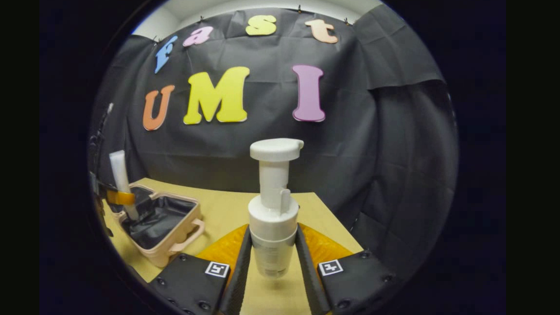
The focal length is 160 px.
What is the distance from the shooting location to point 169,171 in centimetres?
78.7

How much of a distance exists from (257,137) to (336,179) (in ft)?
1.663

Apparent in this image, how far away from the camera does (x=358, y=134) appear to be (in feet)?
2.698

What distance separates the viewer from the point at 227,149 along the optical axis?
78.3 cm

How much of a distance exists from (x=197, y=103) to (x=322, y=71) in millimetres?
704

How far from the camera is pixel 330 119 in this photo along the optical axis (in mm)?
803

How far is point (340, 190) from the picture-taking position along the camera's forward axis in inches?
34.33

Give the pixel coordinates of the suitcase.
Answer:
[160,220]

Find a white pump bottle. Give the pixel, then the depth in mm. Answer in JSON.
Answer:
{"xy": [273, 205], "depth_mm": 102}

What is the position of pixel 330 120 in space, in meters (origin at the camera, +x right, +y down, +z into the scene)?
(0.269, -0.224, 0.804)

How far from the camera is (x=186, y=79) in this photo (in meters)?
0.714

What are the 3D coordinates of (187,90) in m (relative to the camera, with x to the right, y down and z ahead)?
(-0.514, -0.450, 0.726)

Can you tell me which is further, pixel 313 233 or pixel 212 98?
pixel 212 98

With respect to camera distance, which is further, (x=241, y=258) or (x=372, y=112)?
(x=372, y=112)

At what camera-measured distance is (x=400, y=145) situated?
675mm

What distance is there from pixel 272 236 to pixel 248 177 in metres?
0.743

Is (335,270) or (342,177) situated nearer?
(335,270)

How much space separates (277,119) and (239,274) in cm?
77.1

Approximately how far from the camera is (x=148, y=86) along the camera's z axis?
0.693 meters
